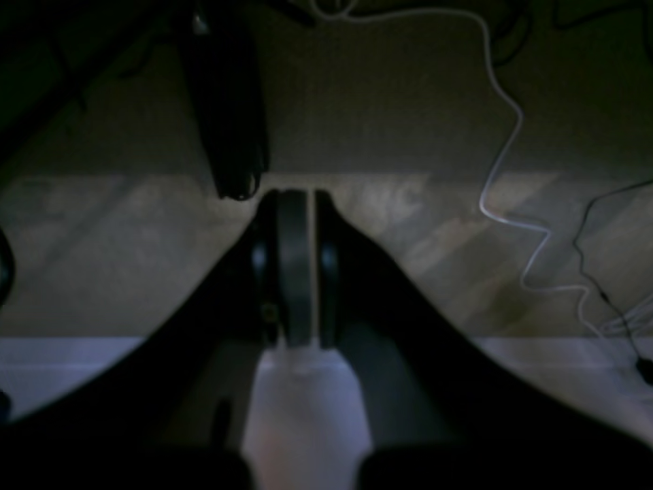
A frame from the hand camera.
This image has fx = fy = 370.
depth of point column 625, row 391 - 1215 mm
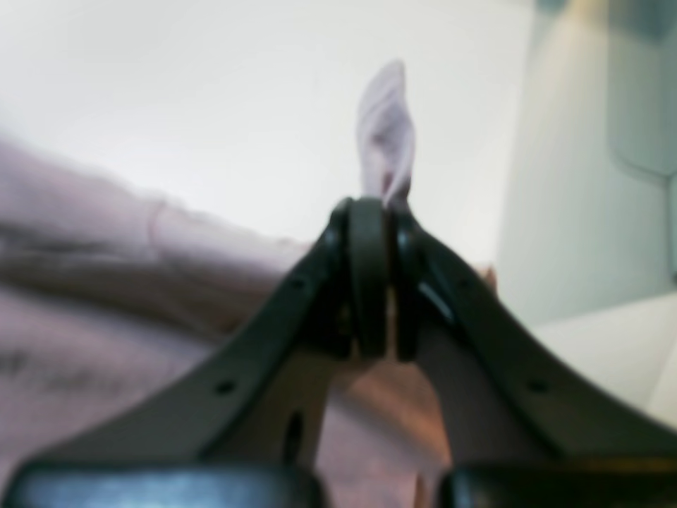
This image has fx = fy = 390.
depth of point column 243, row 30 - 336 mm
